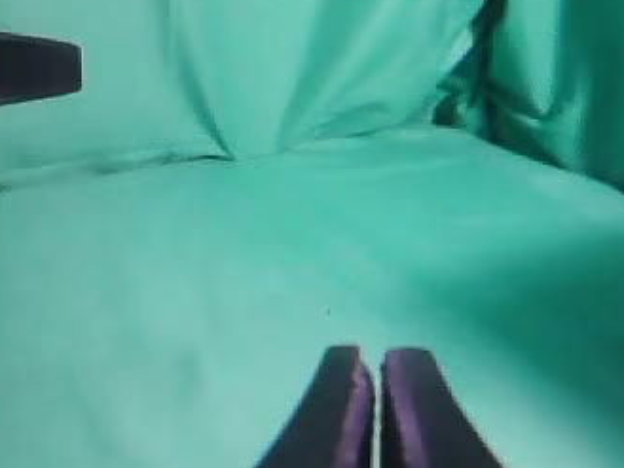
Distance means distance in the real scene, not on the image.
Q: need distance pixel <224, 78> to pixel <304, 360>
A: Just about 39.2 centimeters.
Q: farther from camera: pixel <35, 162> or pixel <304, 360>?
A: I think pixel <35, 162>.
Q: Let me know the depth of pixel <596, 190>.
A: Looks like 102.3 centimeters.
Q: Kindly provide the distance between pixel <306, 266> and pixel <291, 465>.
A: 74.9 centimeters or so.
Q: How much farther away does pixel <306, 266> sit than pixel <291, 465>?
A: By about 74.9 centimeters.
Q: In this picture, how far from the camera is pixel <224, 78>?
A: Around 98.2 centimeters.
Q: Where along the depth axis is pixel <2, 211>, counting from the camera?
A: Depth: 91.0 centimeters.
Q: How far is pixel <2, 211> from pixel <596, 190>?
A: About 62.0 centimeters.
